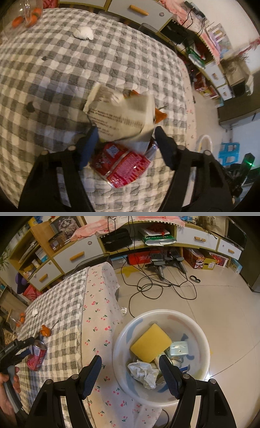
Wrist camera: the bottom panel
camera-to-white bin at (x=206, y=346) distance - 14.8 cm
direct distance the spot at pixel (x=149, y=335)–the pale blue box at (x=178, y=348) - 7.8 cm
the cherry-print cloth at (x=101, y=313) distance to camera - 21.7 cm
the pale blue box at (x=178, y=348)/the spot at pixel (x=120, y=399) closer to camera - the spot at pixel (x=120, y=399)
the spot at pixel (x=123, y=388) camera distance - 15.3 cm
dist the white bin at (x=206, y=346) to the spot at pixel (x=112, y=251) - 76.8 cm
